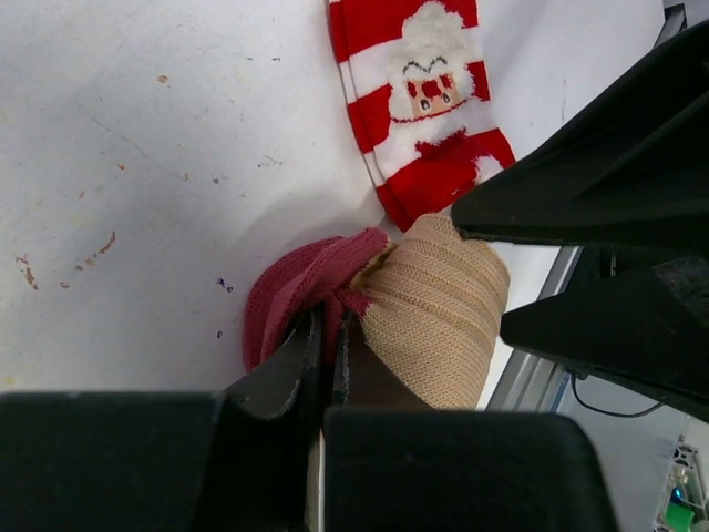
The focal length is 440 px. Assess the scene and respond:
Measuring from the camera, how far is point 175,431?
3.3 cm

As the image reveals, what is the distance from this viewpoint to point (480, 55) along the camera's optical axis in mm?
202

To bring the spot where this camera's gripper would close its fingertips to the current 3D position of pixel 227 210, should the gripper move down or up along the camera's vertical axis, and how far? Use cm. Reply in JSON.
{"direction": "up", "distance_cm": 3.6}

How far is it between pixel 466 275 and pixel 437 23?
0.350 feet

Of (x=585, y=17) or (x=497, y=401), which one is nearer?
(x=497, y=401)

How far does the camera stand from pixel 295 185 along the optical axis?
0.155m

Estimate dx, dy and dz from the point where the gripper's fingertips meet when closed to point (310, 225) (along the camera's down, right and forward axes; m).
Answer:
(-0.034, -0.010, 0.012)

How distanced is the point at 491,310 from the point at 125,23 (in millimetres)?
142

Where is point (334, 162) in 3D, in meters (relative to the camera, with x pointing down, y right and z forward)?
(-0.041, -0.007, 0.165)

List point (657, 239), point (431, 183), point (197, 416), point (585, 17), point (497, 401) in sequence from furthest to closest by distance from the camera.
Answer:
1. point (585, 17)
2. point (497, 401)
3. point (431, 183)
4. point (657, 239)
5. point (197, 416)

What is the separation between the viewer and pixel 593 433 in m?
0.381

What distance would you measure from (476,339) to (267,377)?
0.088 m

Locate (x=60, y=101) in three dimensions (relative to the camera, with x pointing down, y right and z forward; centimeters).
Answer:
(-4.1, -7.2, 10.5)

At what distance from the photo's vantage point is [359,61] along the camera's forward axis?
158 mm

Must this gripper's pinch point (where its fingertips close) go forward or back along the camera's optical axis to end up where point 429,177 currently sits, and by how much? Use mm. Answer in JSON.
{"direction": "forward", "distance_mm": 32}

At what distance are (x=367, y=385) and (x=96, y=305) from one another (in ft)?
0.261

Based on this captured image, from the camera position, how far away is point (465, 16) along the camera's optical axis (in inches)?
7.38

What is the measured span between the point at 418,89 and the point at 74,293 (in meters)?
0.146

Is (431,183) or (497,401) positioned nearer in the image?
(431,183)

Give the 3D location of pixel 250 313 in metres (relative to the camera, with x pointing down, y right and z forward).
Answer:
(0.015, -0.034, 0.145)

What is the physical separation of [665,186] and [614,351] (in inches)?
2.77

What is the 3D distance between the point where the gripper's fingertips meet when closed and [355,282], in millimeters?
18

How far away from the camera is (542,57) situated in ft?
0.851

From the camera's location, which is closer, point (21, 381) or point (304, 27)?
point (21, 381)

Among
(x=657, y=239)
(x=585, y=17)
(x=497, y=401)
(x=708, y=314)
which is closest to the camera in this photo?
(x=657, y=239)

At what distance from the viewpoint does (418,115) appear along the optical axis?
180mm

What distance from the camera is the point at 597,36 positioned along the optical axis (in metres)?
0.311
